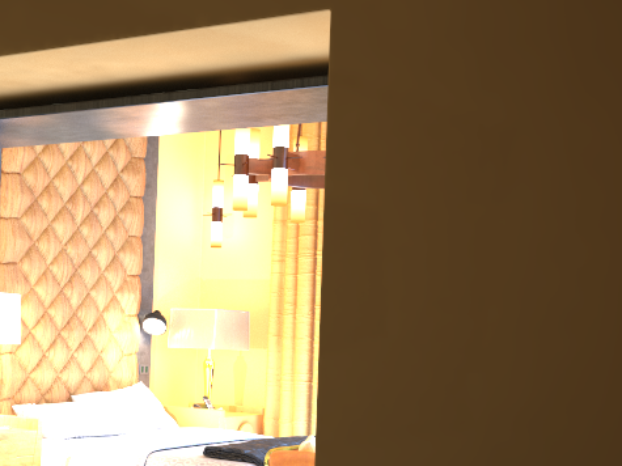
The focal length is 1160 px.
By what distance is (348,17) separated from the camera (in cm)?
349

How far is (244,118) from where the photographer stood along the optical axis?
476 cm

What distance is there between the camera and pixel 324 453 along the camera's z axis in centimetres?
338

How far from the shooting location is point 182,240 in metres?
9.23

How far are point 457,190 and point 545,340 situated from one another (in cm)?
48

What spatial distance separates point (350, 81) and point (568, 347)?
1004 millimetres

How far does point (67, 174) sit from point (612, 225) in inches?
213

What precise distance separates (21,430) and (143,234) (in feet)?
7.83

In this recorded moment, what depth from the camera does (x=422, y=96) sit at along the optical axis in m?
3.35

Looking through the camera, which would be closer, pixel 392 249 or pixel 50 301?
pixel 392 249

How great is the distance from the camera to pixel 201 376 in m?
9.34

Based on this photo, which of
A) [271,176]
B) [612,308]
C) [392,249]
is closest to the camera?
[612,308]

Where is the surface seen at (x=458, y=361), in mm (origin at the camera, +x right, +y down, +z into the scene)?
(404, 355, 3217)

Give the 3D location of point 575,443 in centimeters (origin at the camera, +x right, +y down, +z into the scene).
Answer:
(68, 54, 304)

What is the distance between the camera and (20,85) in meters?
4.65

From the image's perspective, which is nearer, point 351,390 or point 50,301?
point 351,390

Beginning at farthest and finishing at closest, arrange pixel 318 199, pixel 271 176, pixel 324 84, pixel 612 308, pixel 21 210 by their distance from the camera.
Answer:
1. pixel 318 199
2. pixel 21 210
3. pixel 271 176
4. pixel 324 84
5. pixel 612 308

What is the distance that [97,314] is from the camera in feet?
26.7

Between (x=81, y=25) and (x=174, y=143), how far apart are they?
5.18 meters

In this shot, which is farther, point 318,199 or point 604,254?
point 318,199

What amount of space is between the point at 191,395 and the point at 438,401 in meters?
6.27

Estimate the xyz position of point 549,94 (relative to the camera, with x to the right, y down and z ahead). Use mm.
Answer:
(626, -362, 3177)

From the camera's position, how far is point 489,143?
324 cm
